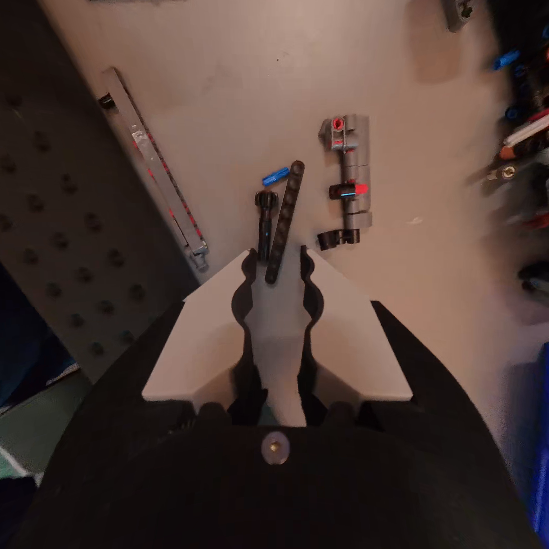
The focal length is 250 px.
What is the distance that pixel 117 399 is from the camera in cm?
6.2

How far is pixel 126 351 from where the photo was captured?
0.074 metres

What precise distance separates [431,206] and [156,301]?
0.554 feet

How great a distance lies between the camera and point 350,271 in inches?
6.17

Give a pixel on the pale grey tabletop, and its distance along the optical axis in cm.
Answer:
(238, 58), 13.1 cm

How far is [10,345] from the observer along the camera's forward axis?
0.850 feet

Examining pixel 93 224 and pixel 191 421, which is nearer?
pixel 191 421

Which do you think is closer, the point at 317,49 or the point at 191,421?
the point at 191,421

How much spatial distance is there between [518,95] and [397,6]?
7.5 cm

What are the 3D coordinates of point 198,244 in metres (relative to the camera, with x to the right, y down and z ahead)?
(-0.046, -0.018, 0.152)

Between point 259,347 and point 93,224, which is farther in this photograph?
point 259,347

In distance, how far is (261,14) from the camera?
126mm

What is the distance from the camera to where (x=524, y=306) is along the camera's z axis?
0.155 meters

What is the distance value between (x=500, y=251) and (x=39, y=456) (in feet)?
1.762

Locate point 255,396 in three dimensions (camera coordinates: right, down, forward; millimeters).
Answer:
(-13, 86, 176)

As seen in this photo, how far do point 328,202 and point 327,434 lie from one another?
0.406 feet

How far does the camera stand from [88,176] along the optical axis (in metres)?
0.130

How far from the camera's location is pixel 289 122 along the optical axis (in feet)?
0.451
